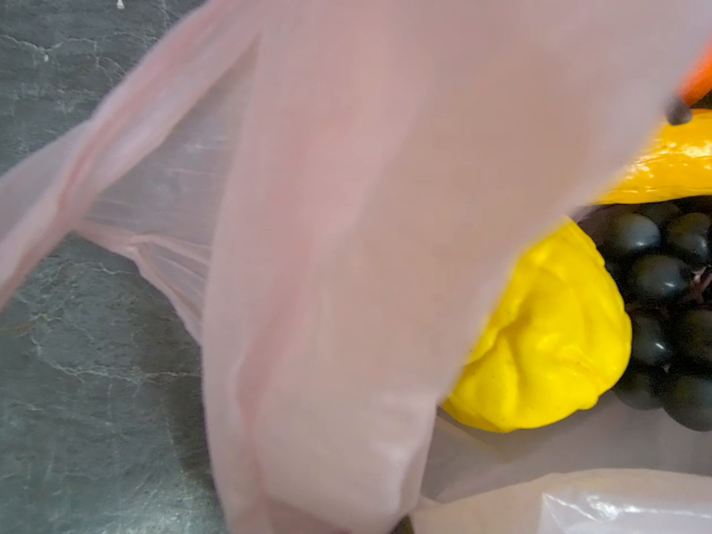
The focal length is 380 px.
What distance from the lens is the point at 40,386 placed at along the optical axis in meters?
0.12

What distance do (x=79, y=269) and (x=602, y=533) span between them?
171 millimetres

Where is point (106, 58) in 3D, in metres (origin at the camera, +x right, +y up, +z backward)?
(-0.092, 0.072, -0.138)

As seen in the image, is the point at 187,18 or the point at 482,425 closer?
the point at 482,425

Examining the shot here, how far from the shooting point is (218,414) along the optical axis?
121mm

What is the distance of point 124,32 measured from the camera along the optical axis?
5.54 inches

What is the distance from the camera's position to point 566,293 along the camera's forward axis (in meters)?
0.11

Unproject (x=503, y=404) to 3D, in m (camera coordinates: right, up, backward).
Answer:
(0.042, -0.036, -0.107)

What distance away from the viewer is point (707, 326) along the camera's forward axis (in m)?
0.12

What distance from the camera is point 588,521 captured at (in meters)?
0.10

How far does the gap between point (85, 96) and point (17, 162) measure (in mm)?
30

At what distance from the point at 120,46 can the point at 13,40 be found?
0.110ft

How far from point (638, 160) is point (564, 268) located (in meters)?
0.06

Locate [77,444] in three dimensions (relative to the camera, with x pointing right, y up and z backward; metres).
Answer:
(-0.088, -0.053, -0.123)

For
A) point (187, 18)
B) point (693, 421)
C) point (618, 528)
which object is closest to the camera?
point (618, 528)

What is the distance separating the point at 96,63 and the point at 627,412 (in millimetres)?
233

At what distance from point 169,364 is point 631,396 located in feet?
0.53

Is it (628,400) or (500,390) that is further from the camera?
(628,400)

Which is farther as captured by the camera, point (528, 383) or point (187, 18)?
point (187, 18)

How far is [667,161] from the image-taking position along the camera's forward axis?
0.13m

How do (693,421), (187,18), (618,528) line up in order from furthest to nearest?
(187,18), (693,421), (618,528)

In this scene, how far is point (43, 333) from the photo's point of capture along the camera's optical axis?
12.4cm

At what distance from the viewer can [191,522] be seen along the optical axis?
12.7 centimetres
